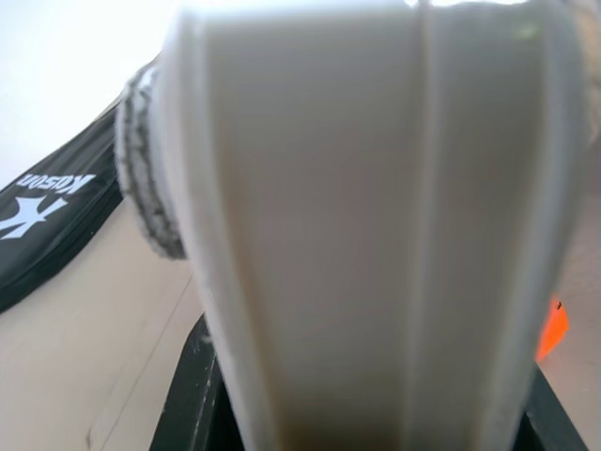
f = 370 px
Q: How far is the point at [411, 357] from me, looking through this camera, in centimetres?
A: 6.1 centimetres.
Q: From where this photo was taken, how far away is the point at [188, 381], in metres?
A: 0.069 metres.
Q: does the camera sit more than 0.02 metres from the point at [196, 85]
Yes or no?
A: Yes.
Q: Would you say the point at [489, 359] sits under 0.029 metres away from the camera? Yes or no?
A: No.
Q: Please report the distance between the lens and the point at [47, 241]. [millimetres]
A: 394 millimetres.
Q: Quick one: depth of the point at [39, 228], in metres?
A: 0.412 metres.
